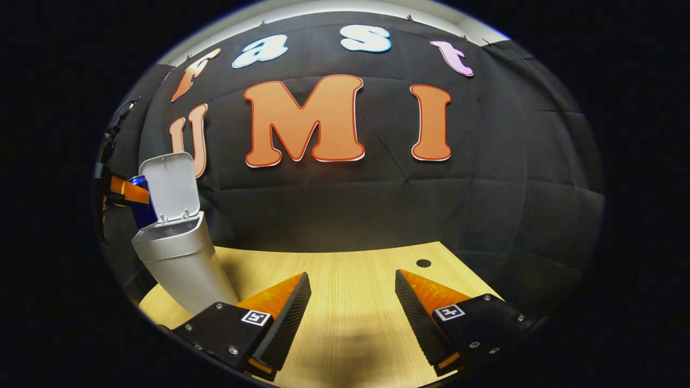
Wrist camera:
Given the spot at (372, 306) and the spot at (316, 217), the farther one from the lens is the spot at (316, 217).
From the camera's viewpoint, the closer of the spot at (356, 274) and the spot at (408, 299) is the spot at (408, 299).
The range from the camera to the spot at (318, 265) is 0.56 m.
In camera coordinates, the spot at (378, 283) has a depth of 0.46 m.
